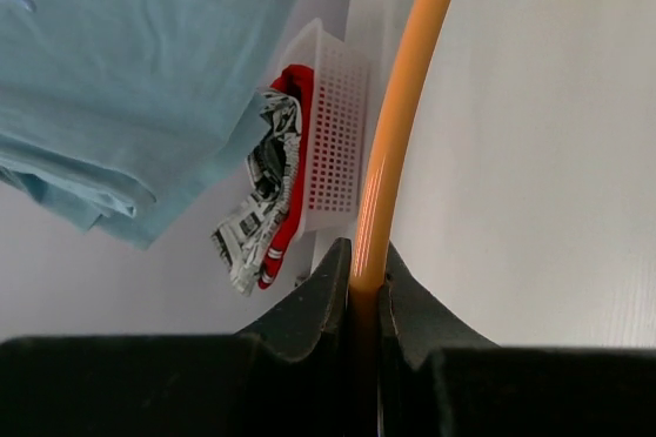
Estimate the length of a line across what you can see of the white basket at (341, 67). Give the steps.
True size ≈ 31.6 cm
Edge pixels: (318, 19), (338, 226)
Size in pixels = sqrt((338 - 318)^2 + (226 - 19)^2) = 208 px
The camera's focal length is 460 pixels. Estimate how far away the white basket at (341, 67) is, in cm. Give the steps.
Depth = focal length * true size / size in pixels = 460 * 31.6 / 208 = 69.9 cm
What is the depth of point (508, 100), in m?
0.46
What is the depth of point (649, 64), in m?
0.33
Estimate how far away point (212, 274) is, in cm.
90.0
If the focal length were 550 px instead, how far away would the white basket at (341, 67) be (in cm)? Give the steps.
Depth = focal length * true size / size in pixels = 550 * 31.6 / 208 = 83.6 cm
